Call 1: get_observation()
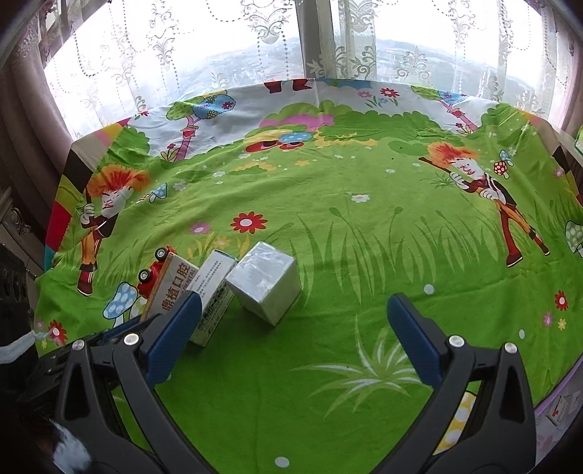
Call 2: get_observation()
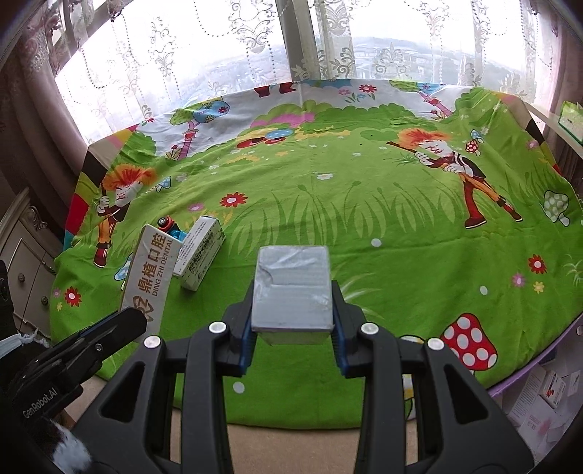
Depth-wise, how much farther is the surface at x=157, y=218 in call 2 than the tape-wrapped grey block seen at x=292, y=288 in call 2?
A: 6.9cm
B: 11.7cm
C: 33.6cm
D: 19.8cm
D
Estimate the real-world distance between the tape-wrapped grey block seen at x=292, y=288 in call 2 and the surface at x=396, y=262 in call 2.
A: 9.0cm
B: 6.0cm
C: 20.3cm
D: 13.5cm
D
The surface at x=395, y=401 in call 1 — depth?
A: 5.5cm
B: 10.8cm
B
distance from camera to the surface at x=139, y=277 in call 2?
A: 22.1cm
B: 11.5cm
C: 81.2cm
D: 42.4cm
B
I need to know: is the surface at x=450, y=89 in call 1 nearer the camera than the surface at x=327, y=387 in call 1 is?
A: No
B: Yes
A
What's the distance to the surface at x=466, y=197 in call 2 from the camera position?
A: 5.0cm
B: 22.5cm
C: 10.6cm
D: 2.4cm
B
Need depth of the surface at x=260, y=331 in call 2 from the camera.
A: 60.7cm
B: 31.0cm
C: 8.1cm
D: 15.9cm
C
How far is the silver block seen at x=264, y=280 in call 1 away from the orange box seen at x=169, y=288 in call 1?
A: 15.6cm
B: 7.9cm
B
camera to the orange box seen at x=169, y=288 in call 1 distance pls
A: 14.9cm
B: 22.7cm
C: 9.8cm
A
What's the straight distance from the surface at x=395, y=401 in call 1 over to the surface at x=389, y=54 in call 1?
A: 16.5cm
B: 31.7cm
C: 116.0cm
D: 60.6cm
D
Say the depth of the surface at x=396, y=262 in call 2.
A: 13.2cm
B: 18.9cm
B
